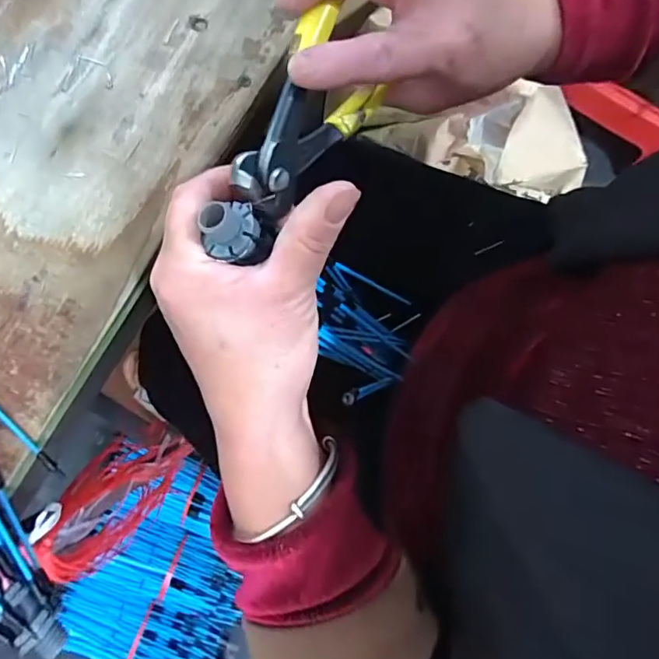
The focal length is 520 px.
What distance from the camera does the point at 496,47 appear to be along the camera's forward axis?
0.765 feet

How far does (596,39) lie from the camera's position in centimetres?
24.9

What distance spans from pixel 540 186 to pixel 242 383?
0.798 m

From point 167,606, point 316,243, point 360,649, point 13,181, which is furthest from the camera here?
point 167,606

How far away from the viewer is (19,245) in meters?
0.281

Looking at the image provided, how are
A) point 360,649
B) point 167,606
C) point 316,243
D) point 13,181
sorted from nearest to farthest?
point 316,243 → point 360,649 → point 13,181 → point 167,606

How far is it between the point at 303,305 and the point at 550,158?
2.733 feet

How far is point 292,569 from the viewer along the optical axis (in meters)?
0.214

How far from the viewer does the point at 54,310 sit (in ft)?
0.912

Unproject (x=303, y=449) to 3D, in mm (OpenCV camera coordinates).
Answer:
(-12, 47, 218)

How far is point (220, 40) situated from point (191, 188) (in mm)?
160

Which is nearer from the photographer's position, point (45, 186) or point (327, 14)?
point (327, 14)

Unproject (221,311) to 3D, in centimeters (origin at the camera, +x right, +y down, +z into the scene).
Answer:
(-4.2, -0.8, 19.6)

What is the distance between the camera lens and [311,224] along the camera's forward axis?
7.49 inches

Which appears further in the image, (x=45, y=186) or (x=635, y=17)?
(x=45, y=186)

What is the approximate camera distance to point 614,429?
186 mm

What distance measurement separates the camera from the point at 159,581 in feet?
3.020

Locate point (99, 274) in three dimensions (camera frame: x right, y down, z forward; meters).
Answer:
(-0.131, -0.032, 0.282)

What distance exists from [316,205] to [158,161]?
0.151 m

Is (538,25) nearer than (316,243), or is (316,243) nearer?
(316,243)

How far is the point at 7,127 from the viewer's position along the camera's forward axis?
0.288 m

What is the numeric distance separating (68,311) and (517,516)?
0.776ft

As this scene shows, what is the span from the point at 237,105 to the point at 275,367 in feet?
0.596
